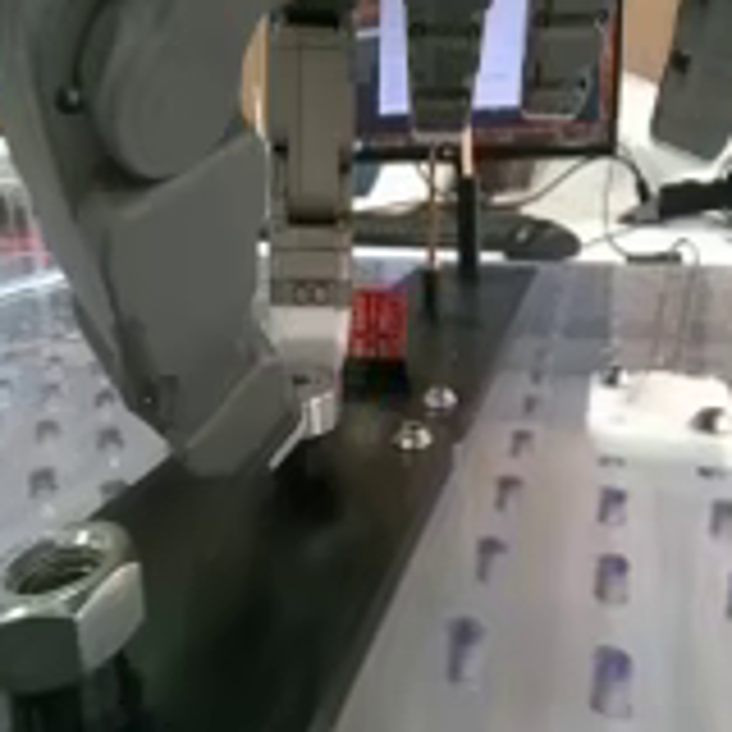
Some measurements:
Note to self: check how much farther the dark plate at (x=240, y=606) is from the camera than the metal nut at (x=61, y=606).
A. 259 millimetres
B. 29 millimetres
C. 60 millimetres
D. 125 millimetres
Answer: B
Let me know the depth of pixel (x=729, y=185).
A. 837 millimetres
B. 1412 millimetres
C. 2383 millimetres
Answer: A
Judging by depth only, is the red block at (x=377, y=322) nearer to the viewer than the small white block at (x=665, y=418)?
A. Yes
B. No
Answer: B
Depth check: which is nearer the camera, pixel (x=487, y=299) or pixel (x=244, y=624)?
A. pixel (x=244, y=624)
B. pixel (x=487, y=299)
Answer: A
